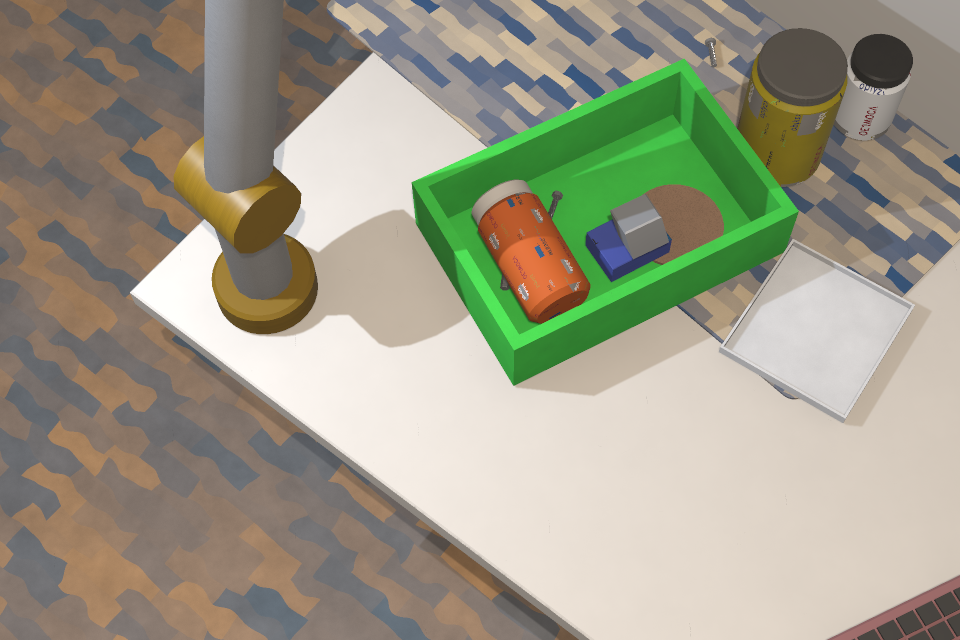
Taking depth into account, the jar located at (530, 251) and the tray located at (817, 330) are 0.3 metres apart.
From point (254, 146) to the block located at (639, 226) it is 0.4 metres.
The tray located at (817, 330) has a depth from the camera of 1.4 metres.
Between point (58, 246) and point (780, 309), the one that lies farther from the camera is point (58, 246).
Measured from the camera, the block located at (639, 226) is 1.3 metres away.
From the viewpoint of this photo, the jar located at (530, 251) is 1.3 metres away.
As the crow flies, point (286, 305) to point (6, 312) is 1.2 metres.
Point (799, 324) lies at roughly 1.4 metres from the camera.
